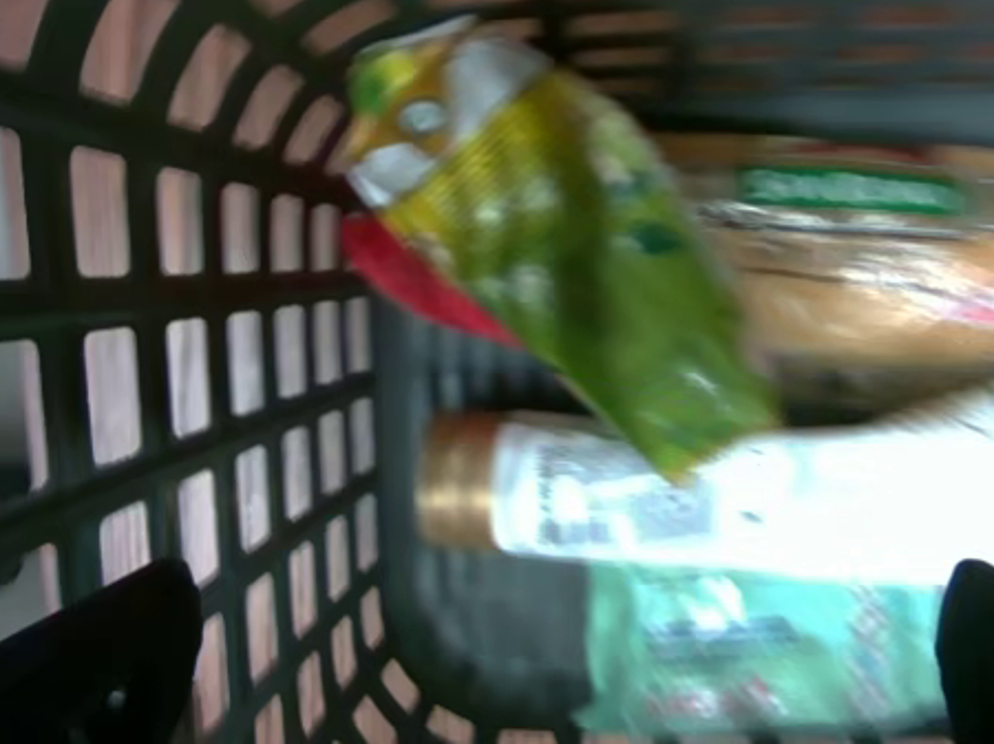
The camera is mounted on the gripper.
State the lateral offset of the white tube @ (732, 502) with respect to the gripper tips. Use cm.
Estimate: 6 cm to the right.
if the hand moves 6.5 cm straight ahead, does it still fall short of the white tube @ (732, 502)
yes
How far are the fingers' ends from the green packet @ (577, 259)? Use cm.
The green packet @ (577, 259) is 10 cm away.
